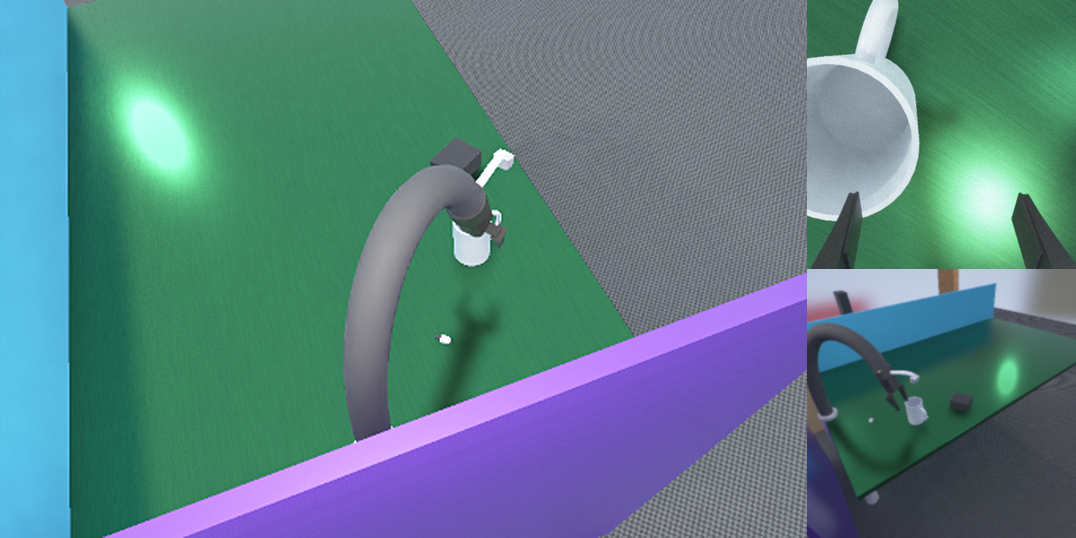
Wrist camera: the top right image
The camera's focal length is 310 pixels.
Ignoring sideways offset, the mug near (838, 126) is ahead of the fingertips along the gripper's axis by 104 mm.
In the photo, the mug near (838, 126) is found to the left of the gripper.
